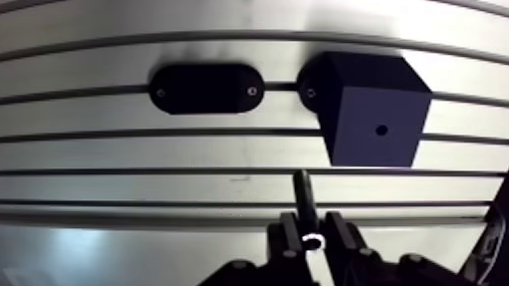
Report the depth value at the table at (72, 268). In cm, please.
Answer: About 51.6cm
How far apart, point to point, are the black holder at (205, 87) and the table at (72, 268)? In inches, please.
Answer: About 14.0in
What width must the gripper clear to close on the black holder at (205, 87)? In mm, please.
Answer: About 47mm
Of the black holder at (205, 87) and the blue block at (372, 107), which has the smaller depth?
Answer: The blue block
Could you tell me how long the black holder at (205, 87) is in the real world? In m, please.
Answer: About 0.107m
